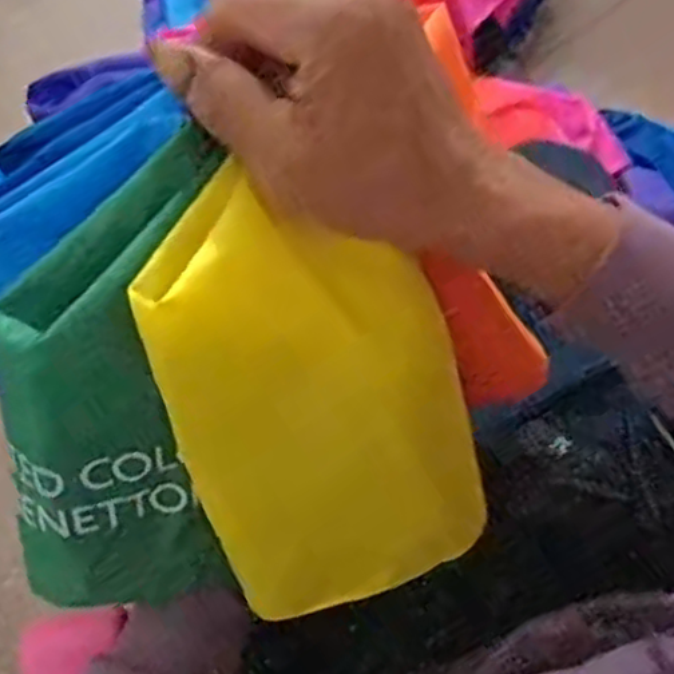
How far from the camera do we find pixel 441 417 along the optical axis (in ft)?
1.251

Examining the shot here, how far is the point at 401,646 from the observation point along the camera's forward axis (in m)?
0.425

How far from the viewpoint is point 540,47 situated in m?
1.384

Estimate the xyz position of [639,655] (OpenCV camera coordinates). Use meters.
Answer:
(0.141, 0.149, 0.409)

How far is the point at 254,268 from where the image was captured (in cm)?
32.6

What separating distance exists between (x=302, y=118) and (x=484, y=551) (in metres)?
0.234

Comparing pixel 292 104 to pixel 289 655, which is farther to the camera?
pixel 289 655

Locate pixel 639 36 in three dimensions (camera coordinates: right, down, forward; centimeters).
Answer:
(44.2, -43.8, 132.8)

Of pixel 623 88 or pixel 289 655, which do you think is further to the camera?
pixel 623 88

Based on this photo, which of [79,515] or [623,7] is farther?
[623,7]

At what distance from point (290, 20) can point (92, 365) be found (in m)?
0.144

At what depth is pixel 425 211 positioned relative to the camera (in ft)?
1.092

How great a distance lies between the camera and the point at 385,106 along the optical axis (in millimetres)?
315

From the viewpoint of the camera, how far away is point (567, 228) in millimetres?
329

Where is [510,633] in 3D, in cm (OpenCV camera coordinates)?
(8.4, 14.4, 42.5)

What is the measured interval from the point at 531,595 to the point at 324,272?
202 mm

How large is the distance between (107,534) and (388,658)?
6.00 inches

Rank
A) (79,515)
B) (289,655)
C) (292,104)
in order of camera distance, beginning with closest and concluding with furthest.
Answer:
(292,104)
(79,515)
(289,655)

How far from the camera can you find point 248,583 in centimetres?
38.7

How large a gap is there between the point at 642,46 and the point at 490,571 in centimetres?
111.2

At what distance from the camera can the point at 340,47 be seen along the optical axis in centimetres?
30.7

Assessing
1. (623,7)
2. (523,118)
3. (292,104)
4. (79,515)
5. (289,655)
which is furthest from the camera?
(623,7)

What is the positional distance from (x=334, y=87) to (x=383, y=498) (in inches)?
6.77
